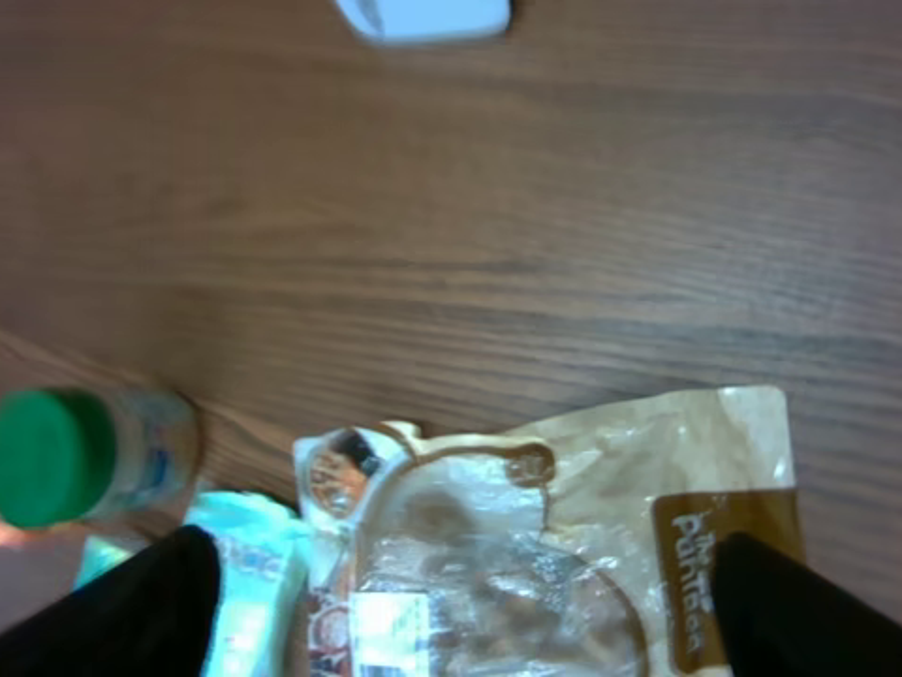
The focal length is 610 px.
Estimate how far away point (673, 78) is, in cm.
28.5
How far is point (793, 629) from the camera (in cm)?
7.2
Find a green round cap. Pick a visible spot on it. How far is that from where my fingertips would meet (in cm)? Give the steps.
Where the fingertips would meet: pixel (468, 560), depth ≈ 9.5 cm
Green round cap: pixel (47, 433), depth ≈ 27.8 cm
Forward = object depth − fingertip depth = 27.8 − 9.5 = 18.3 cm
Right of the fingertips ≈ -19.4 cm
Down from the fingertips ≈ 1.0 cm
Distance = √(forward² + right² + down²) = √(18.3² + (-19.4)² + 1.0²) = 26.7 cm
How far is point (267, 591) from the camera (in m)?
0.303
